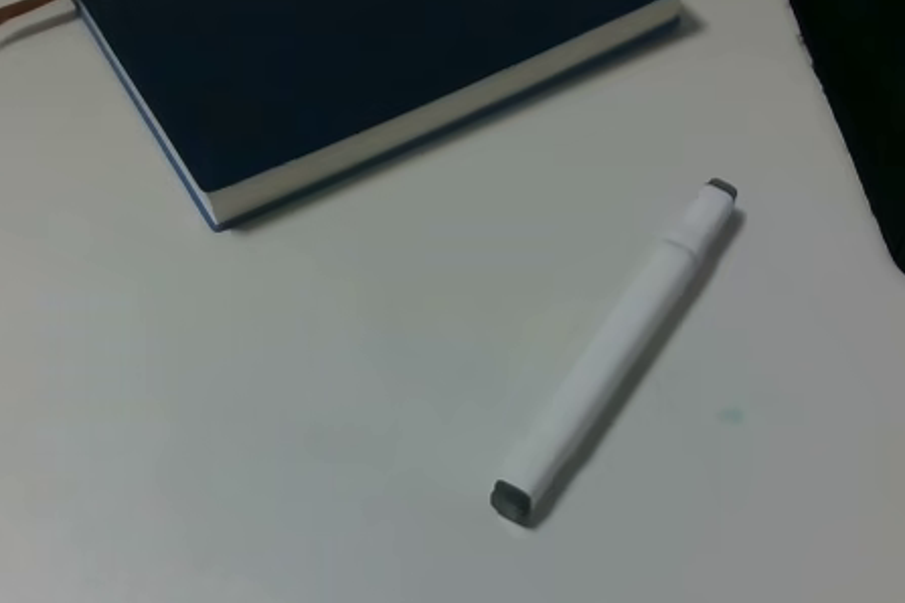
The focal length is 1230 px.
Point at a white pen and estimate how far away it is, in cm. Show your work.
Position in the image: (535, 466)
Edge pixels: (594, 335), (635, 362)
Apparent size = √((635 − 594)² + (362 − 335)²) = 49 px
Actual size ≈ 1.7 cm
Depth = focal length × actual size ÷ apparent size = 1230 × 1.7 ÷ 49 = 42.7 cm
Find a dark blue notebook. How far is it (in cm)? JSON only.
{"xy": [288, 45], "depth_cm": 48.7}
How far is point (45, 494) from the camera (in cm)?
40.4
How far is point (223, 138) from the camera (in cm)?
45.9
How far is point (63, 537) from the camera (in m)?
0.396
